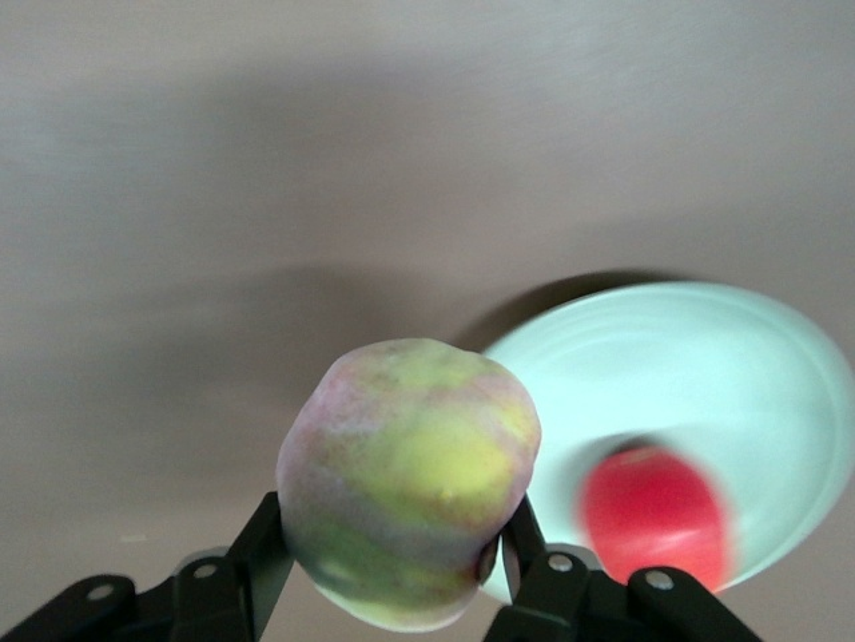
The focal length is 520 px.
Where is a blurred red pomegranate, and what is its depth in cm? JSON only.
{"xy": [655, 515], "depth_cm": 24.7}
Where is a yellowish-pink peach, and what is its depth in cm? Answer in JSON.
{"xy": [408, 479], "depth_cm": 11.6}
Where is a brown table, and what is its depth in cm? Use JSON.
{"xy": [267, 174], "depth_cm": 23.6}
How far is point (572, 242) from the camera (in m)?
0.25
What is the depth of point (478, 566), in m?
0.12
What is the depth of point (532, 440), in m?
0.14
